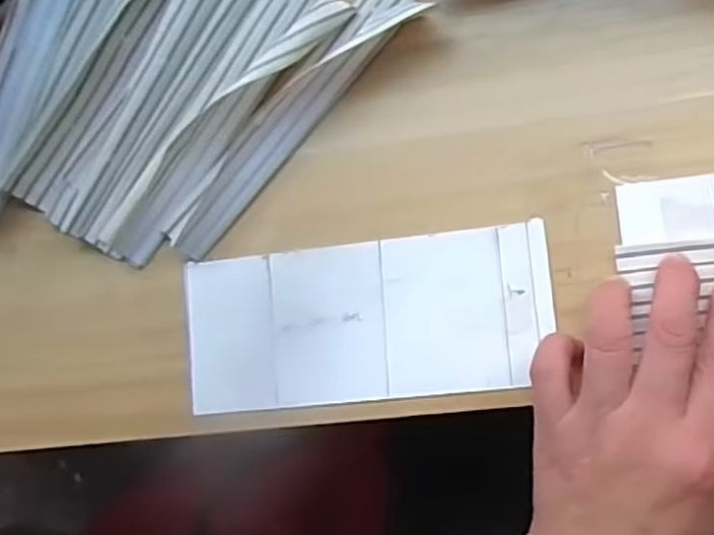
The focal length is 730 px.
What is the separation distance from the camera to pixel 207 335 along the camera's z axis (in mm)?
386

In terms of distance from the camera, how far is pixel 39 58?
406 mm

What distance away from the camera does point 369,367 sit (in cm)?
35.8

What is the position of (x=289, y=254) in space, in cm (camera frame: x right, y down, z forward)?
(-3.2, -0.7, 37.5)

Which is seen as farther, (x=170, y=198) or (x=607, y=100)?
(x=170, y=198)

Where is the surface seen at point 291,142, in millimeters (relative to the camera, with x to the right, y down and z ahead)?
(-31, -64, 373)

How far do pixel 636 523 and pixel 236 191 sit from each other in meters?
0.24

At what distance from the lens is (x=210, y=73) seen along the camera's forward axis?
14.87 inches

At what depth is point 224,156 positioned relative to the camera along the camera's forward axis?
377mm

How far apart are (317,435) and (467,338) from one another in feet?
1.12

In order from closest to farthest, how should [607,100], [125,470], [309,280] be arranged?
[607,100], [309,280], [125,470]

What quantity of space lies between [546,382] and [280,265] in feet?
0.48

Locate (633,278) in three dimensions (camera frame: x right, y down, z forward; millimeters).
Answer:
(126, 5, 321)

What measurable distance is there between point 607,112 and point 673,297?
96 millimetres

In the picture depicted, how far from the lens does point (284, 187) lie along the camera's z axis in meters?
0.38

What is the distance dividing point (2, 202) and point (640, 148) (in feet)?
1.09

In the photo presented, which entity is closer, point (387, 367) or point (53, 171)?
point (387, 367)

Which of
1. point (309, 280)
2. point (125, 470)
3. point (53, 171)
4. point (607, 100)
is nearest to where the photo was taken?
point (607, 100)

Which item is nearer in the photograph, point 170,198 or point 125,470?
point 170,198

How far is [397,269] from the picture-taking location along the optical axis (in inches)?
14.12

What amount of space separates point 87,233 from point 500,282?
8.44 inches

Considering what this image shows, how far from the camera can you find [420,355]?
0.35 metres

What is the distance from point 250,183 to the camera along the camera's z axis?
377 millimetres
